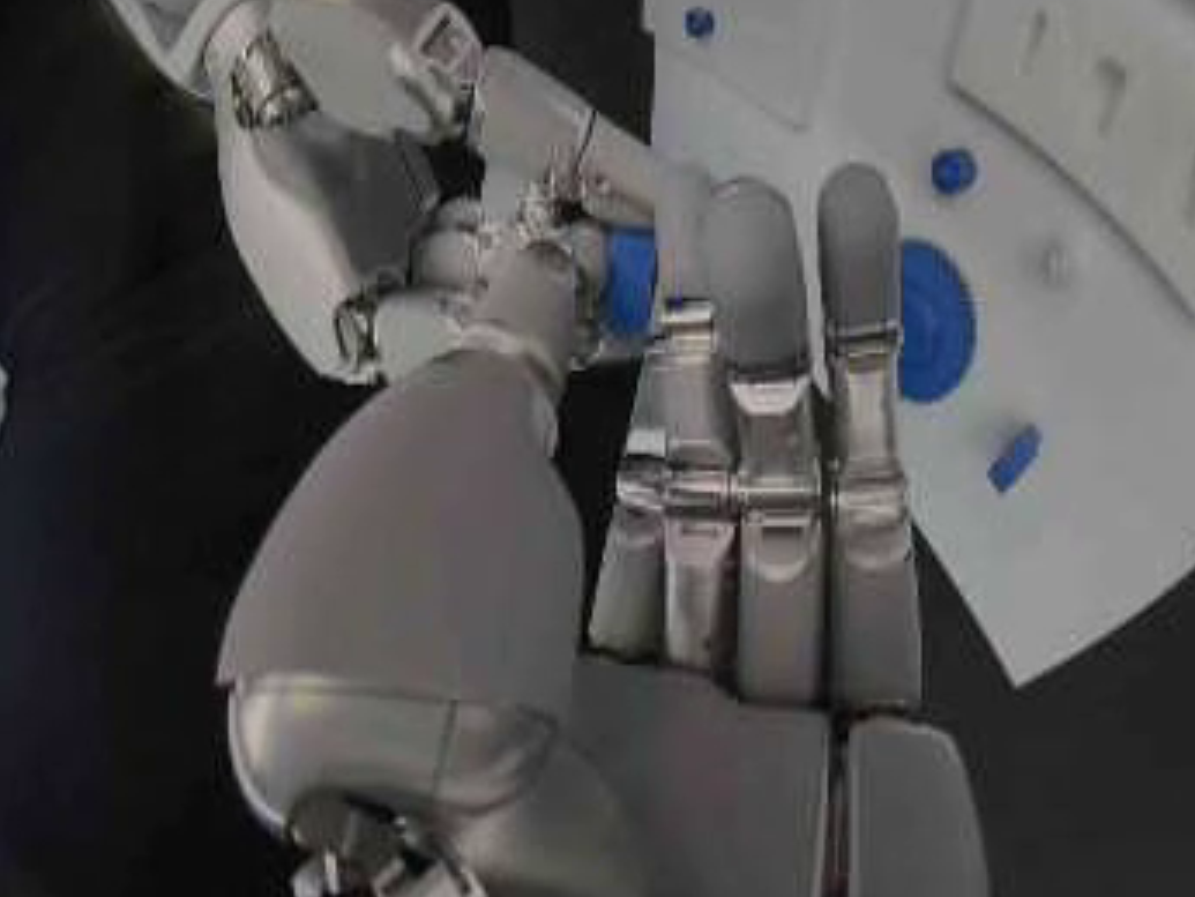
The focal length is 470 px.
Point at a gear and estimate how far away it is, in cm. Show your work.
Location: (930, 323)
Edge pixels: (938, 251), (938, 400)
Size in the image = 400 - 251 = 149 px
Actual size ~ 5.0 cm
Distance = focal length * actual size / size in the image = 470 * 5.0 / 149 = 15.8 cm
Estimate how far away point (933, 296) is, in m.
0.154
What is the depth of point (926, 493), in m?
0.195
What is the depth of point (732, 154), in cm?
26.1
